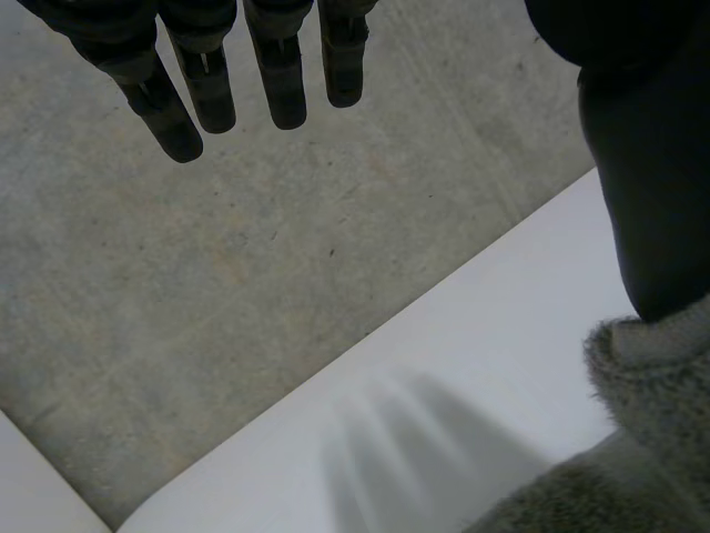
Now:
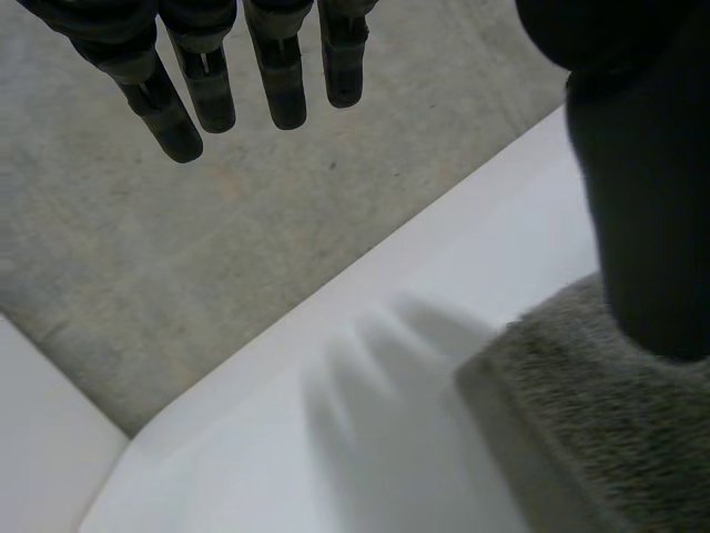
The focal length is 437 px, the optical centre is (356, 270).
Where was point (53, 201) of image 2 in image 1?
[54, 284]
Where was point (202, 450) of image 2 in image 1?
out of view
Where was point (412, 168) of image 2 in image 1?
[410, 255]
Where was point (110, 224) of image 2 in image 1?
[109, 308]
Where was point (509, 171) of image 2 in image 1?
[506, 267]
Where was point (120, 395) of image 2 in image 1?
[106, 482]
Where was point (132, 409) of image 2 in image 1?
[117, 496]
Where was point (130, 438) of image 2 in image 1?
[112, 529]
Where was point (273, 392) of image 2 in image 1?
[264, 505]
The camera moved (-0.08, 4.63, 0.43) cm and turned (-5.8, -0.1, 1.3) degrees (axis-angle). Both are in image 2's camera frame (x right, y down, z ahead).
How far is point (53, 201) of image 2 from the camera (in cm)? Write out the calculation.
Match in image 1: (54, 284)
Lens distortion: small
With the camera's turn undone = (54, 284) rotated by (5.8, 0.1, -1.3) degrees = (55, 247)
Shift in y = 247 − 201 = 46 px
Pixels from centre = 247 − 270 = -23 px
Depth = (focal length × move down − pixels from centre × move ahead) / shift = (437 × 4.63 − (-23) × 0.43) / 46 = (2023.31 − (-9.89)) / 46 = 2033.2 / 46 = 44.2 cm
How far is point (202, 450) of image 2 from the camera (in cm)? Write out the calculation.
Match in image 1: out of view, so can't triangulate
Depth by eye ≈ 30.5 cm
